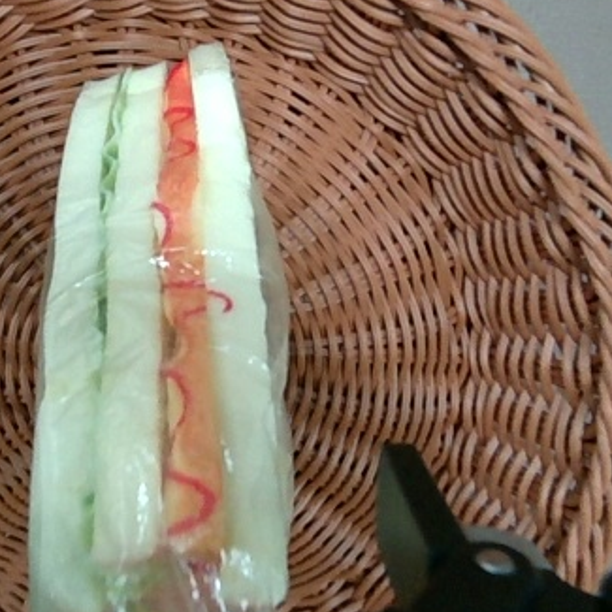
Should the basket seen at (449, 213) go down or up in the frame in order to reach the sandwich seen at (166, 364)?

down

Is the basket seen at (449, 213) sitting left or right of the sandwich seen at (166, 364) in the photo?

right

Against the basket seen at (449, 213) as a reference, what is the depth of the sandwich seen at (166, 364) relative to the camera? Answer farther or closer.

closer

